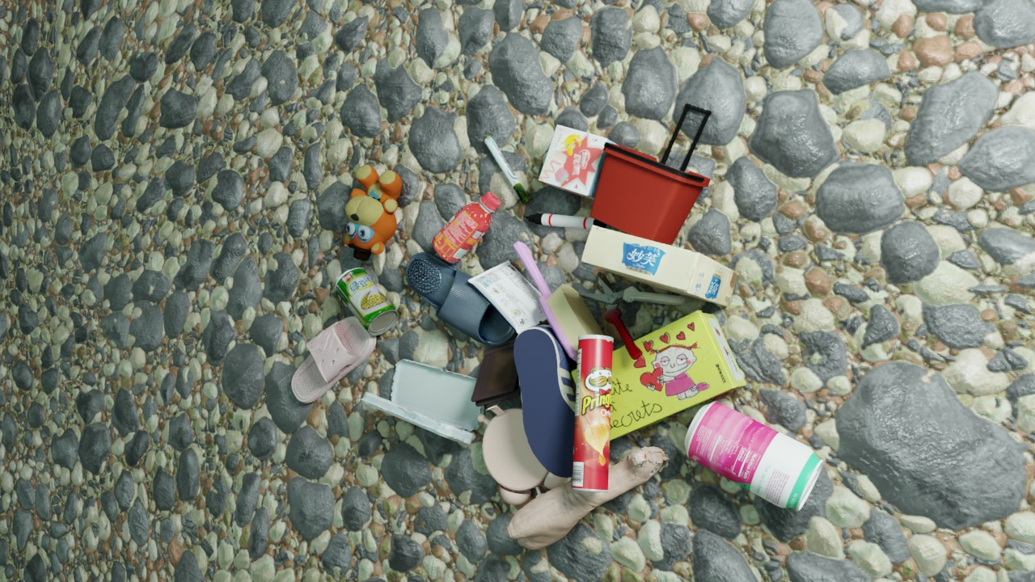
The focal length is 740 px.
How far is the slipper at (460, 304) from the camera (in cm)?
127.8
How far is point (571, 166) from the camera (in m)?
1.125
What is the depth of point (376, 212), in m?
1.335
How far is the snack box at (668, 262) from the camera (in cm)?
102.0
